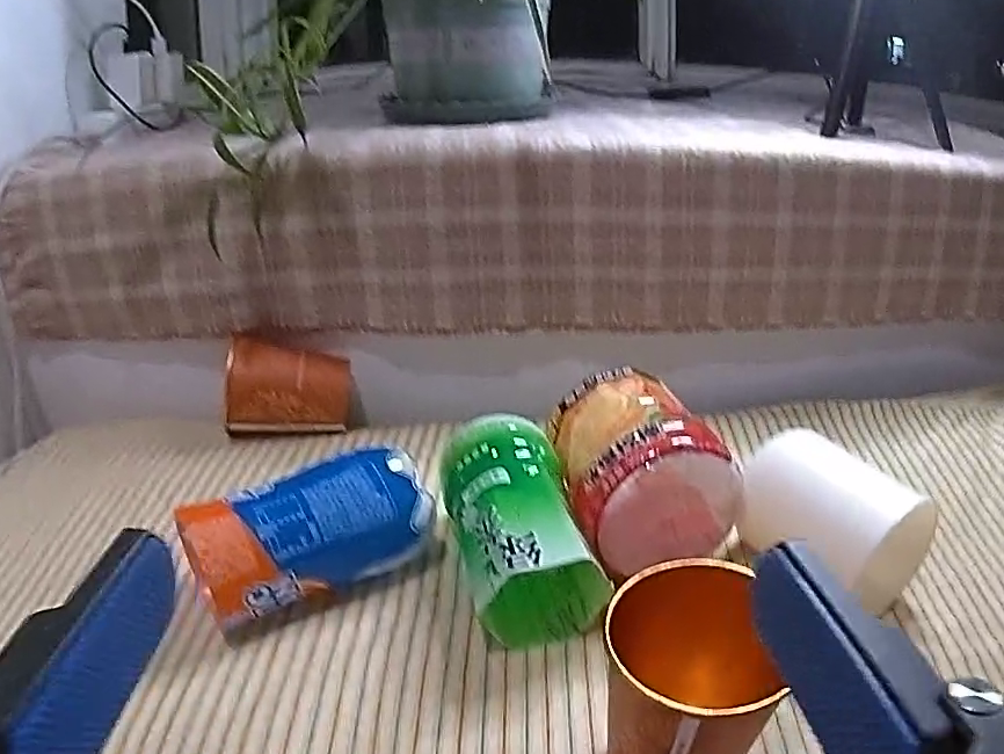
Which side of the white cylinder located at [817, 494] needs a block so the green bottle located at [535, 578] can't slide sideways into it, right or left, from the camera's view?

left

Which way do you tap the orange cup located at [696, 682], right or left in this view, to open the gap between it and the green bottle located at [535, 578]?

right

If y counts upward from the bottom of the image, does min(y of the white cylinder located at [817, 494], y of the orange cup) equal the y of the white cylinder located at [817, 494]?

no

